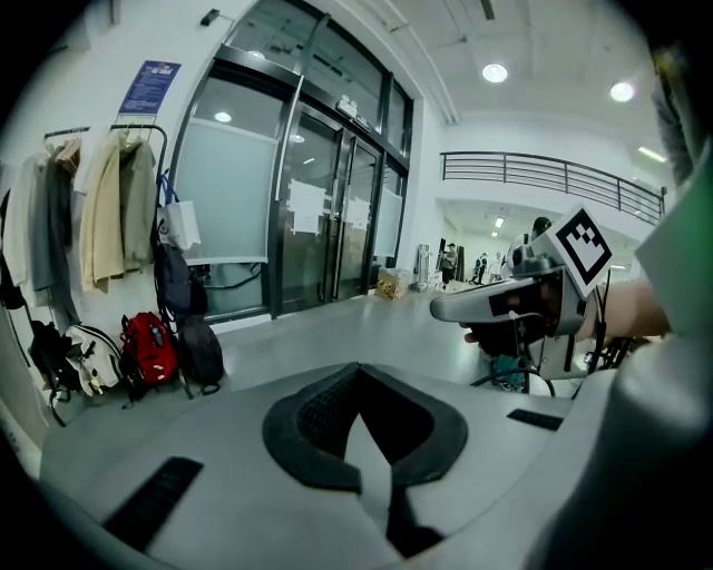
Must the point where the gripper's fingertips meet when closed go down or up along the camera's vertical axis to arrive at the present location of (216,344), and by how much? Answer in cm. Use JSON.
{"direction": "down", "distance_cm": 35.8}

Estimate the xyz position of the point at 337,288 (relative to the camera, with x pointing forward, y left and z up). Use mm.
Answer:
(2380, 276, -109)

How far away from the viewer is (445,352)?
1.503 m

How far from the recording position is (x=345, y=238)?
233.1 cm

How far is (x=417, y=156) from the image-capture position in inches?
113.65

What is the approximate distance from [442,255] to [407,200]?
2866 mm

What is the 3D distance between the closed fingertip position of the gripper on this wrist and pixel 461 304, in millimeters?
95

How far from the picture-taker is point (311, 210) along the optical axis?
1.808 metres

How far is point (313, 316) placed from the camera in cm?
194.7

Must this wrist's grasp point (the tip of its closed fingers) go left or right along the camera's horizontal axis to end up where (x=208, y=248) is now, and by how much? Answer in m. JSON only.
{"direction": "left", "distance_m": 1.287}

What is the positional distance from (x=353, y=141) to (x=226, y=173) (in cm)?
163.5

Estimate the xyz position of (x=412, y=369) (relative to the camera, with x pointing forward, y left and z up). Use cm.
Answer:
(125.0, -46.0, -72.1)

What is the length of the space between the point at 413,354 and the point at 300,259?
5.133ft

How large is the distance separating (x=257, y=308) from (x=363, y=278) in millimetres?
1731

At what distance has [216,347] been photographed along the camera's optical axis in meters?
0.849

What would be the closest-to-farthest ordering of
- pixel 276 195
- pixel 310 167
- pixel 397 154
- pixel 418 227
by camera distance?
pixel 276 195 → pixel 310 167 → pixel 397 154 → pixel 418 227

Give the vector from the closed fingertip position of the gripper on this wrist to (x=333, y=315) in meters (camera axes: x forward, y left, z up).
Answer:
(1.956, 0.292, -0.377)

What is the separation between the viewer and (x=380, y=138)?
2169 mm

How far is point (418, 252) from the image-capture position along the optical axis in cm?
368.4

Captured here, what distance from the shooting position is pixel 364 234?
2.611 metres

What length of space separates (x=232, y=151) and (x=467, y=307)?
1.889 m

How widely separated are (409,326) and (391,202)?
233.7cm

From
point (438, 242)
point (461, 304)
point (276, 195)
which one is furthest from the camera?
point (438, 242)

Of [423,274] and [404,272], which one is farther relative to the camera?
[423,274]

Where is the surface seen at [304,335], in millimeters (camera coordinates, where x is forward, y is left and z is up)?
(1544, 498, -526)

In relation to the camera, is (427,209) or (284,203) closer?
(284,203)
